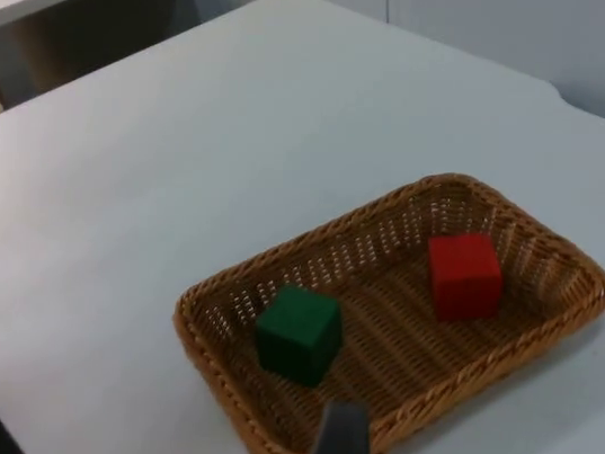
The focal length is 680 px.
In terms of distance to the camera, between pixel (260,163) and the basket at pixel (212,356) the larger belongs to pixel (260,163).
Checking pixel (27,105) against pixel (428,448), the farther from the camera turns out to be pixel (27,105).
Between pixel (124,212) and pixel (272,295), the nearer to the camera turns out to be pixel (272,295).
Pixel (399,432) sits 42.2 centimeters from the camera.
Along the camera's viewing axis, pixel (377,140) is 78.0 centimeters out.
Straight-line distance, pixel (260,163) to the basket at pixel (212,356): 32.6 centimeters.
